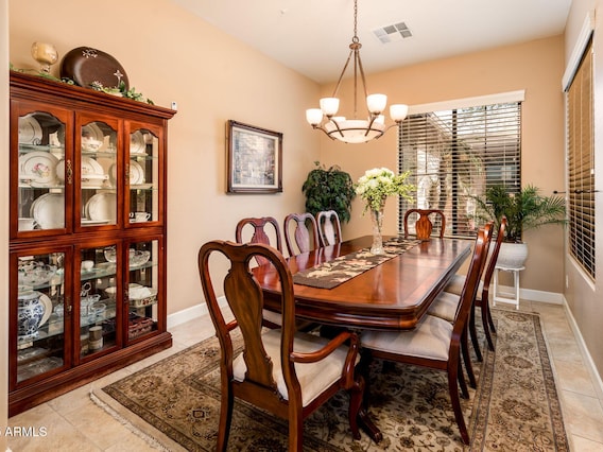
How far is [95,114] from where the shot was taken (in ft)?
7.71

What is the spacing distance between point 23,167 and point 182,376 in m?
1.64

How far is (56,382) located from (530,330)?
12.2 feet

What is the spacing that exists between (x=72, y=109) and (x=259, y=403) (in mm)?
2109

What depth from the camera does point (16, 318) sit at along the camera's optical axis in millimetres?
2018

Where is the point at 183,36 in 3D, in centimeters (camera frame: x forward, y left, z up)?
(338, 115, 184)

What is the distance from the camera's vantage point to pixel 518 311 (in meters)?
3.61

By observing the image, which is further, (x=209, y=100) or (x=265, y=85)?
(x=265, y=85)

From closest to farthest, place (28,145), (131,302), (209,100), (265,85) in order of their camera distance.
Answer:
(28,145) < (131,302) < (209,100) < (265,85)

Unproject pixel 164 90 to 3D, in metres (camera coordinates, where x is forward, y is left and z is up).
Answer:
(3.21, 1.26, 1.25)

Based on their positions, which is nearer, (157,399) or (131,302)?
(157,399)

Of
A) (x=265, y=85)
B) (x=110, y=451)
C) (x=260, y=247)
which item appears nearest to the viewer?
(x=260, y=247)

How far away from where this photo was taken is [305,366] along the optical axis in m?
1.49

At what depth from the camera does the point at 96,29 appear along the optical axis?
273 centimetres

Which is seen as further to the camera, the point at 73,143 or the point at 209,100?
the point at 209,100

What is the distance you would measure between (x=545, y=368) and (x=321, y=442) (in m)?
1.77

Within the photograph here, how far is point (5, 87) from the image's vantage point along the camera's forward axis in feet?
5.26

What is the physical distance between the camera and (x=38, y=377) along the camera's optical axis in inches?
83.5

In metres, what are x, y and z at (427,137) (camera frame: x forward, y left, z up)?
(4.68, -1.73, 1.21)

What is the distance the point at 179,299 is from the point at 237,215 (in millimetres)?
1137

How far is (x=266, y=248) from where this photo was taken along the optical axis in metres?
1.20

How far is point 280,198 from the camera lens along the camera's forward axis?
15.6ft

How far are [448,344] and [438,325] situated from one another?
17cm
